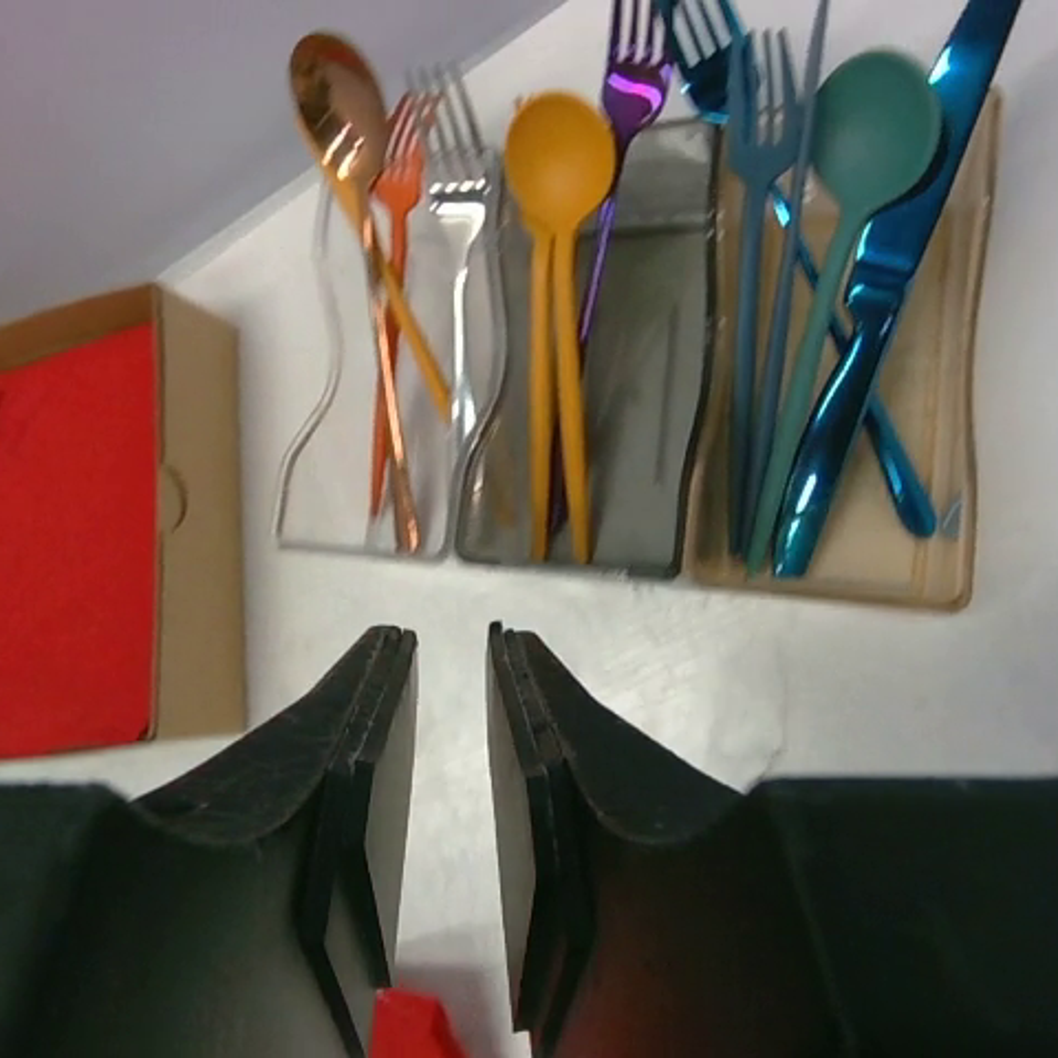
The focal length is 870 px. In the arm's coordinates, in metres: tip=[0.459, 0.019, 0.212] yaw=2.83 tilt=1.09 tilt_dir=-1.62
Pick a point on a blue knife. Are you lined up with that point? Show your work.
Blue knife: at (893, 241)
Going straight down, the gripper lands at: (686, 654)
Offset right in the image ~ 0.081 m
Offset up in the image ~ 0.127 m
Image right, in the arm's axes = (cos(yaw), sin(yaw)) = (cos(2.83), sin(2.83)) = (-0.952, 0.307)
Image up, in the arm's axes = (-sin(yaw), cos(yaw)) = (-0.307, -0.952)
Move = offset right * image right + offset up * image up = 0.081 * (-0.952, 0.307) + 0.127 * (-0.307, -0.952) = (-0.116, -0.096) m
Goal = tip + move = (0.459, 0.019) + (-0.116, -0.096) = (0.343, -0.077) m
Distance to move = sqrt((-0.116)**2 + (-0.096)**2) = 0.151 m
Lined up (within 0.02 m)? 0.151 >= 0.02, so no
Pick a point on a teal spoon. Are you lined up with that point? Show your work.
Teal spoon: at (876, 109)
Going straight down, the gripper lands at: (686, 654)
Offset right in the image ~ 0.079 m
Offset up in the image ~ 0.162 m
Image right, in the arm's axes = (cos(yaw), sin(yaw)) = (cos(2.83), sin(2.83)) = (-0.952, 0.307)
Image up, in the arm's axes = (-sin(yaw), cos(yaw)) = (-0.307, -0.952)
Move = offset right * image right + offset up * image up = 0.079 * (-0.952, 0.307) + 0.162 * (-0.307, -0.952) = (-0.125, -0.130) m
Goal = tip + move = (0.459, 0.019) + (-0.125, -0.130) = (0.334, -0.111) m
Distance to move = sqrt((-0.125)**2 + (-0.130)**2) = 0.180 m
Lined up (within 0.02 m)? 0.180 >= 0.02, so no
